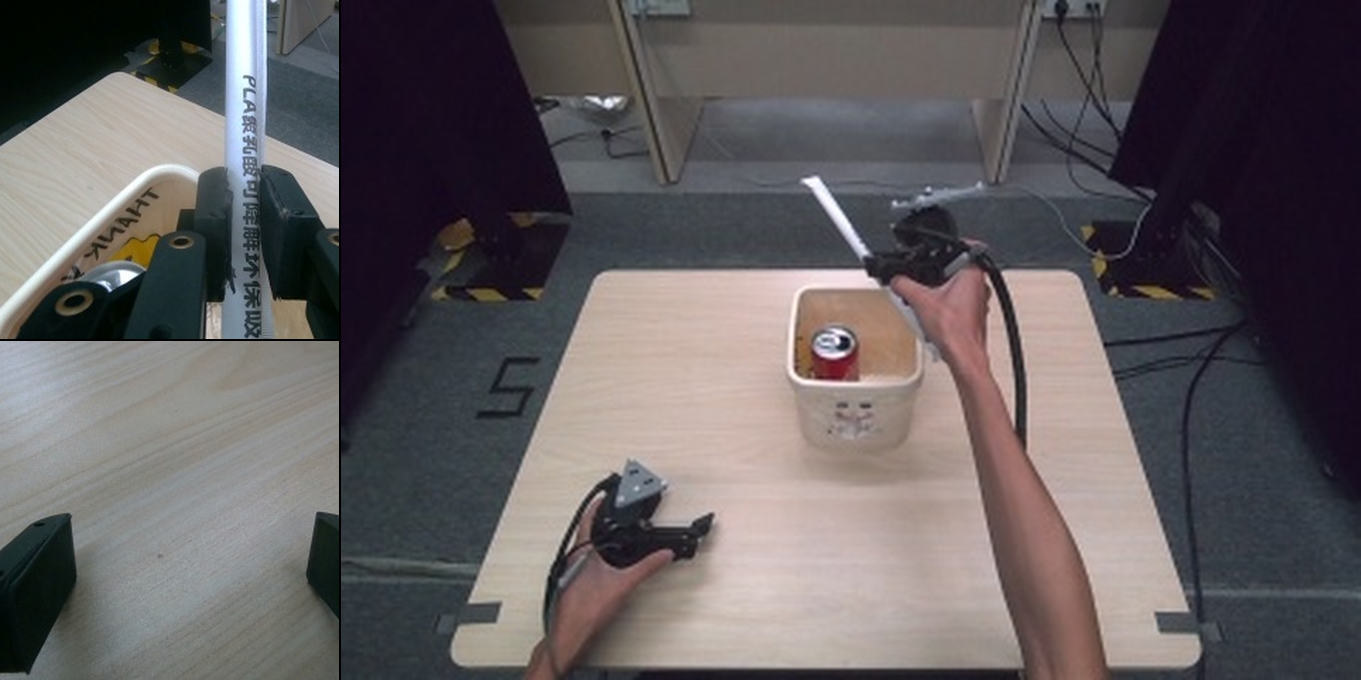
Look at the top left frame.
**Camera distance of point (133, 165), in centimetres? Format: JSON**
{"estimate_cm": 43.3}

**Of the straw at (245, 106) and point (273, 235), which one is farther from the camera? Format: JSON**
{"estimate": "straw at (245, 106)"}

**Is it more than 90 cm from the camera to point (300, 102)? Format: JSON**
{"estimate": true}

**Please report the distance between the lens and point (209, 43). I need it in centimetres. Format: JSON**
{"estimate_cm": 156.8}

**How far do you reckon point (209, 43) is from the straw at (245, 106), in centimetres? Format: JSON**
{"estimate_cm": 161.0}

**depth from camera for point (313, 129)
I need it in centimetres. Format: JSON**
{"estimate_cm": 125.2}

